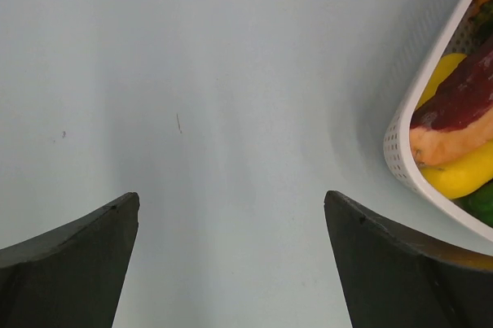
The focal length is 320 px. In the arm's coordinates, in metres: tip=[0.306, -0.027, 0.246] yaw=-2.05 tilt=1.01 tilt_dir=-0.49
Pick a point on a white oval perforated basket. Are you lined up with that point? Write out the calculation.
White oval perforated basket: at (401, 168)
Going straight down, the gripper lands at: (228, 195)
Offset right in the picture ≈ 0.181 m
Offset up in the picture ≈ 0.027 m
Picture right, in the arm's axes = (cos(yaw), sin(yaw)) = (cos(-2.05), sin(-2.05)) = (-0.461, -0.887)
Picture up, in the arm's axes = (-sin(yaw), cos(yaw)) = (0.887, -0.461)
Move = offset right × picture right + offset up × picture up = 0.181 × (-0.461, -0.887) + 0.027 × (0.887, -0.461) = (-0.059, -0.173) m
New position = tip + move = (0.306, -0.027) + (-0.059, -0.173) = (0.247, -0.200) m
Distance to move = √((-0.059)² + (-0.173)²) = 0.183 m
Lined up (within 0.02 m)? 0.183 ≥ 0.02, so no
